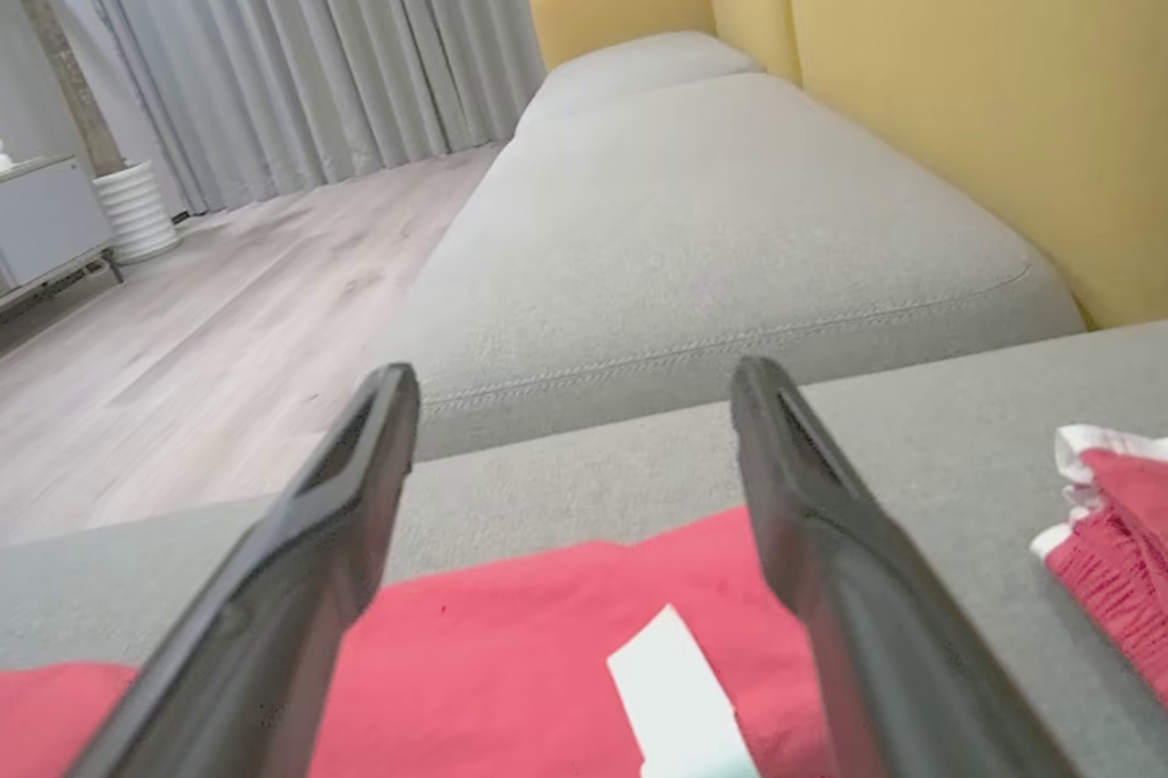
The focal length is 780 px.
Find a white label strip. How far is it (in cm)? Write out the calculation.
Position in the image: (700, 777)
Edge pixels: (634, 735), (728, 697)
Span in the image = √((728 − 634)² + (735 − 697)²) = 101 px
True span ≈ 2.5 cm
Depth = focal length × true span / span in the image = 780 × 2.5 / 101 = 19.3 cm
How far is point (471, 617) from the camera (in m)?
0.256
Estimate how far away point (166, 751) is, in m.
0.057
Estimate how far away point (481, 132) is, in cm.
363.7
